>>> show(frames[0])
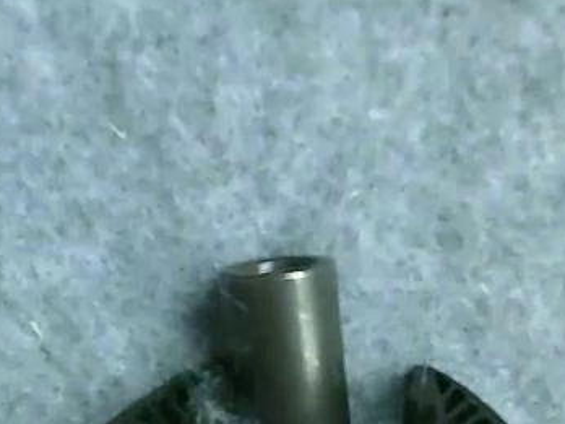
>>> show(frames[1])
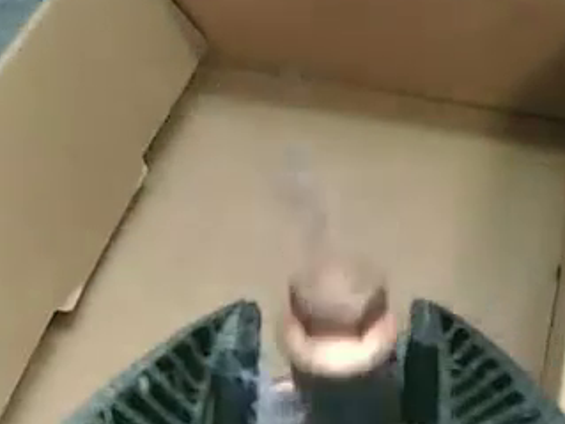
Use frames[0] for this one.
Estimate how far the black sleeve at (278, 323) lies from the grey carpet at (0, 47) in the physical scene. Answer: About 62 mm apart.
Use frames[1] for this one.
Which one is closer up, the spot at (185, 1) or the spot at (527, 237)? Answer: The closer one is the spot at (527, 237).
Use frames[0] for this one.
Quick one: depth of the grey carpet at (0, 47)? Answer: It's roughly 117 mm from the lens.
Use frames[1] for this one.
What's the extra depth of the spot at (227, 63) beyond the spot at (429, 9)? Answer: Roughly 46 mm farther from the camera.
